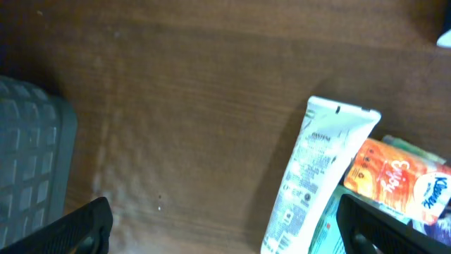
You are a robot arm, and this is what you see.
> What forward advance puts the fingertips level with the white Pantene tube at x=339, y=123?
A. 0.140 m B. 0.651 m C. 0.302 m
A
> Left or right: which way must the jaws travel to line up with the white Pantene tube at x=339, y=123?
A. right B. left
A
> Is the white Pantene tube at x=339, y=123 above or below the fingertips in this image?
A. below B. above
B
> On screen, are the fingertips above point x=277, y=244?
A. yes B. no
A
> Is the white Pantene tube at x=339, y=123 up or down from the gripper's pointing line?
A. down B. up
A
